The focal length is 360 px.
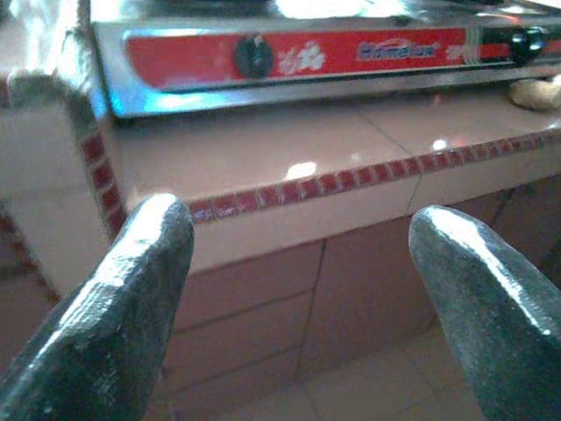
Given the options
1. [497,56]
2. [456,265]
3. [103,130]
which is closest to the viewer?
[456,265]

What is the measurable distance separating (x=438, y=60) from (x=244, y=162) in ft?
0.940

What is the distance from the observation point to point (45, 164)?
8.12 inches

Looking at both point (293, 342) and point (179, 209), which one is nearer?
point (179, 209)

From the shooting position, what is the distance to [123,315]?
0.197 ft

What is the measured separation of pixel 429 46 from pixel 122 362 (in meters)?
0.474

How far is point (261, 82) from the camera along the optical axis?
0.357 meters

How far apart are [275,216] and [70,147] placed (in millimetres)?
164

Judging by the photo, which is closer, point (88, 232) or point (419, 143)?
point (88, 232)

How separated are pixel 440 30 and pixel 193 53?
0.299 metres

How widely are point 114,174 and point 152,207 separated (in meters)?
0.178

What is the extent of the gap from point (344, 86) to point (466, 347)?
0.361 metres

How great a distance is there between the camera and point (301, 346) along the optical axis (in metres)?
0.677

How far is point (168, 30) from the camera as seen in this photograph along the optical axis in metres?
0.315

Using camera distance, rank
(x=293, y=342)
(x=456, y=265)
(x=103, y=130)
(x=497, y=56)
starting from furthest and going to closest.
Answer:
(x=293, y=342), (x=497, y=56), (x=103, y=130), (x=456, y=265)

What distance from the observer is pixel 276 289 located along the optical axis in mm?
494

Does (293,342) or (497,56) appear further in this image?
(293,342)

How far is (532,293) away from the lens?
0.203ft

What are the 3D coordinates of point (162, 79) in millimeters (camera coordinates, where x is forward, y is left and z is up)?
(325, 110, 121)

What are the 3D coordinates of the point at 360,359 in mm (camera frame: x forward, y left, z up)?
(882, -195, -368)

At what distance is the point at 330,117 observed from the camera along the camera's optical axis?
1.354 ft

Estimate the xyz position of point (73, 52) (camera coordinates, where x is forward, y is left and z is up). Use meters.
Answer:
(0.235, 0.140, 0.106)

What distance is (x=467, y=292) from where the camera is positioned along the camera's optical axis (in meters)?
0.075
